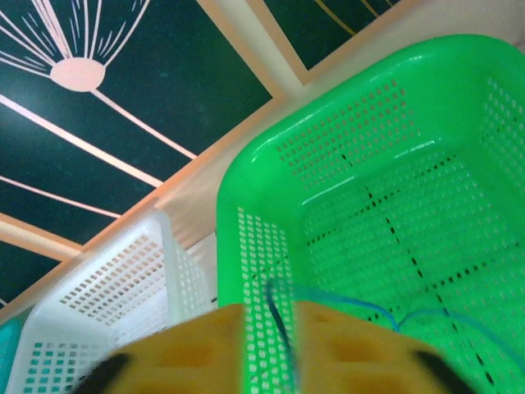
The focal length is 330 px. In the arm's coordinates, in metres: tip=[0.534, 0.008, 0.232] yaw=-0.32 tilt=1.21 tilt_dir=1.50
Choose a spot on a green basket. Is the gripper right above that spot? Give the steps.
Green basket: at (247, 164)
Going straight down, the gripper lands: below the picture
Offset right in the picture ≈ -0.094 m
Offset up in the picture ≈ 0.204 m
Picture right, in the arm's axes = (cos(yaw), sin(yaw)) = (cos(-0.32), sin(-0.32)) = (0.949, -0.315)
Picture up, in the arm's axes = (-sin(yaw), cos(yaw)) = (0.315, 0.949)
Move = offset right × picture right + offset up × picture up = -0.094 × (0.949, -0.315) + 0.204 × (0.315, 0.949) = (-0.025, 0.223) m
New position = tip + move = (0.534, 0.008) + (-0.025, 0.223) = (0.509, 0.231) m
Distance to move = √((-0.025)² + 0.223²) = 0.224 m
Lined up (within 0.02 m)? 0.224 ≥ 0.02, so no
